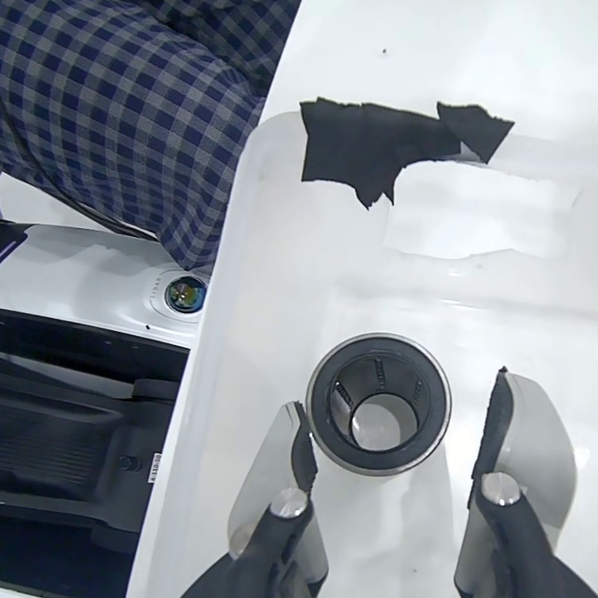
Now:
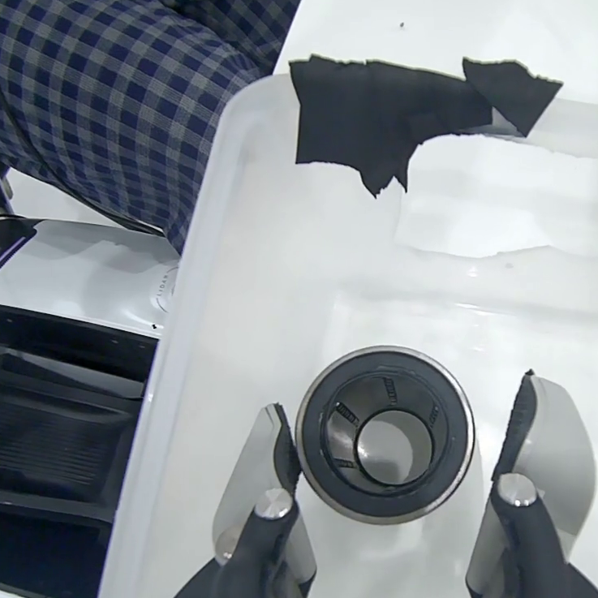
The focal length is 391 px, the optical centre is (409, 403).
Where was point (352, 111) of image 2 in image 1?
[350, 141]
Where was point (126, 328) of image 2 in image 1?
[120, 329]
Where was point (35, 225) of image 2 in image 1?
[25, 229]
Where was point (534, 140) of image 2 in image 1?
[493, 166]
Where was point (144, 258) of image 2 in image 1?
[136, 261]
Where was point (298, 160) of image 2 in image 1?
[303, 178]
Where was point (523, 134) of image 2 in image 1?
[485, 161]
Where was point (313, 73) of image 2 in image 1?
[320, 113]
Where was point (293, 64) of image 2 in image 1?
[303, 104]
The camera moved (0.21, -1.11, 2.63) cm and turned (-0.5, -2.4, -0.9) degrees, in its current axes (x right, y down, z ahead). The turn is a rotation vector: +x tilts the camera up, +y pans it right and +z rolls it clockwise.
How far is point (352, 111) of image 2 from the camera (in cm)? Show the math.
Same point in image 1: (350, 141)
Lens distortion: too large to triangulate
Depth by eye ≈ 10.0 cm
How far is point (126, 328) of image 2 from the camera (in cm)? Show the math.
Same point in image 1: (120, 329)
Lens distortion: too large to triangulate
Depth by eye ≈ 41.8 cm
